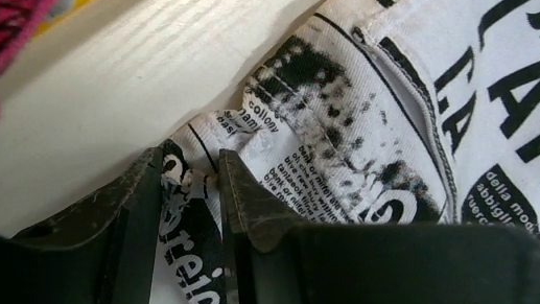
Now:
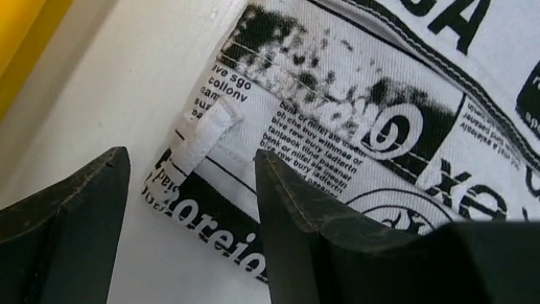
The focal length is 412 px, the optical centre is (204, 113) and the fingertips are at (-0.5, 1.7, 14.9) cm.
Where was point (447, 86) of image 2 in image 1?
[440, 185]
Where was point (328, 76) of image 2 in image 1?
[355, 141]
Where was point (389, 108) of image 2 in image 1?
[392, 190]
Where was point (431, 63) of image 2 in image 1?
[440, 161]
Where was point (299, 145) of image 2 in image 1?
[300, 194]
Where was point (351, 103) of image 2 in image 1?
[364, 176]
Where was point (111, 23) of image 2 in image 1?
[134, 17]
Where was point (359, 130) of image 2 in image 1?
[361, 204]
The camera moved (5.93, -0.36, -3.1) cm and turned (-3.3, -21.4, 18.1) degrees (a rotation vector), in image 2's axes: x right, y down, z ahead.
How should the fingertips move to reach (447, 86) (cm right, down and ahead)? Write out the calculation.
Same point in image 1: (440, 185)
Lens distortion: small
Corrected for the turn = (440, 185) rotated by (3.3, 21.4, -18.1) degrees = (725, 47)
Disparity in x = 725 − 447 = 278 px
Pixels from centre = 725 − 204 = 521 px
Depth = (focal length × move right − pixels from centre × move ahead) ÷ disparity = (412 × 5.93 − 521 × (-3.1)) ÷ 278 = (2443.16 − (-1615.1)) ÷ 278 = 4058.26 ÷ 278 = 14.6 cm
Right of the camera = (x − centre x) × depth ÷ focal length = (447 − 204) × 14.6 ÷ 412 = 8.6 cm
Down from the camera = (y − centre y) × depth ÷ focal length = (86 − 113) × 14.6 ÷ 412 = -1.0 cm
From the fingertips = (right, down, depth) − fingertips = (8.6, -1.0, 14.6) − (-0.5, 1.7, 14.9) = (9.1, -2.7, -0.3) cm
Between the fingers? no
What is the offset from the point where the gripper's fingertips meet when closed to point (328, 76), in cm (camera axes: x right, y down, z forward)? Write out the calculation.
Same point in image 1: (355, 141)
Lens distortion: small
Corrected for the turn = (355, 141) rotated by (3.3, 21.4, -18.1) degrees = (564, 32)
Disparity in x = 564 − 328 = 236 px
Pixels from centre = 564 − 204 = 360 px
Depth = (focal length × move right − pixels from centre × move ahead) ÷ disparity = (412 × 5.93 − 360 × (-3.1)) ÷ 236 = (2443.16 − (-1116)) ÷ 236 = 3559.16 ÷ 236 = 15.1 cm
Right of the camera = (x − centre x) × depth ÷ focal length = (328 − 204) × 15.1 ÷ 412 = 4.5 cm
Down from the camera = (y − centre y) × depth ÷ focal length = (76 − 113) × 15.1 ÷ 412 = -1.4 cm
From the fingertips = (right, down, depth) − fingertips = (4.5, -1.4, 15.1) − (-0.5, 1.7, 14.9) = (5.0, -3.1, 0.2) cm
Between the fingers? no
